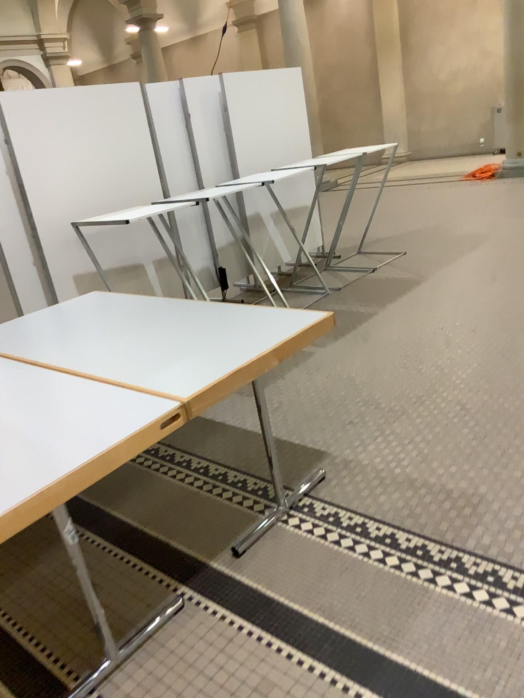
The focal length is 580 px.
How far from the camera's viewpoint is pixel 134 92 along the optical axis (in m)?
4.38

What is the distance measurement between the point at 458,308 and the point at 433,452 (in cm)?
190

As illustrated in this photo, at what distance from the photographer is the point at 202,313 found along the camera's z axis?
8.43 ft

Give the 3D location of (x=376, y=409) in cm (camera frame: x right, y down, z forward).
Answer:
(61, 36, 306)

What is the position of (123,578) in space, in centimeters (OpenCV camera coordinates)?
(-51, 88, 216)

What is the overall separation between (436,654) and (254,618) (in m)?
0.57

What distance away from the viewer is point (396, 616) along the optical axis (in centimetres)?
180

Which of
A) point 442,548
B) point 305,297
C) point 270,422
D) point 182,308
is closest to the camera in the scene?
point 442,548

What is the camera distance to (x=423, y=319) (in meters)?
4.14

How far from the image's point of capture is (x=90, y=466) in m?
1.56

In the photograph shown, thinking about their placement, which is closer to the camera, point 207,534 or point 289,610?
point 289,610

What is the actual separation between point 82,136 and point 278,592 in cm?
336

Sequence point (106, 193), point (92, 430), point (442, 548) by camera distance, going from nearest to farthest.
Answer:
point (92, 430) → point (442, 548) → point (106, 193)

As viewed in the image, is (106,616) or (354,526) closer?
(106,616)

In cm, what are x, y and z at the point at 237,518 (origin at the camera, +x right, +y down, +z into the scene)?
(-10, 73, 239)

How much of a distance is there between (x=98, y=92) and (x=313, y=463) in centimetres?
309

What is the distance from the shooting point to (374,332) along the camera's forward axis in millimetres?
4039

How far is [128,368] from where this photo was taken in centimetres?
212

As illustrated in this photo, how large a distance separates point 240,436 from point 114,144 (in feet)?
8.27

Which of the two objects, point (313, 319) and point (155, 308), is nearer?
point (313, 319)

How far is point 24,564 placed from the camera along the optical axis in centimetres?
231

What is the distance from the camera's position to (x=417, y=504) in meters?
2.29

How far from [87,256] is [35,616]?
263cm
